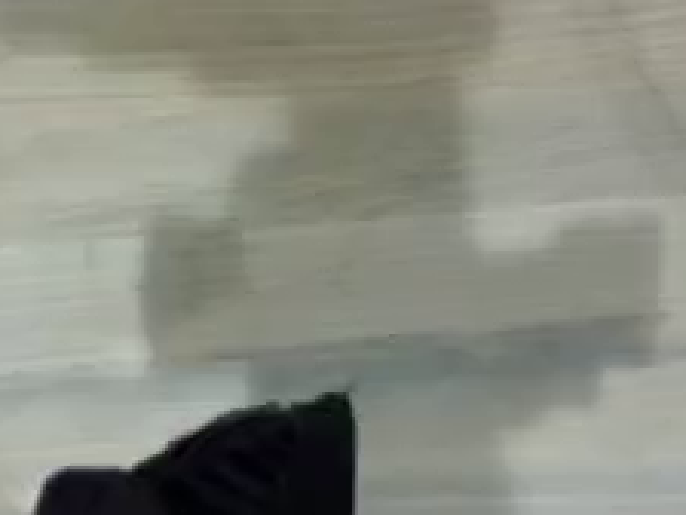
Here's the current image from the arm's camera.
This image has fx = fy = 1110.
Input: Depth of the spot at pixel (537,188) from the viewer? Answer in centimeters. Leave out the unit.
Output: 42.4
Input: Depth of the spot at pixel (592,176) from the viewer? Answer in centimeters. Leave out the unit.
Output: 42.6
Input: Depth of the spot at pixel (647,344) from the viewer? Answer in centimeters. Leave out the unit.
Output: 43.7
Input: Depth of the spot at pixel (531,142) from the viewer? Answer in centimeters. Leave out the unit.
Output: 42.2
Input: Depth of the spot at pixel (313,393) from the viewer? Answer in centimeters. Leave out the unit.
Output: 42.8
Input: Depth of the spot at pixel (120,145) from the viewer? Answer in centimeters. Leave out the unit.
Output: 40.8
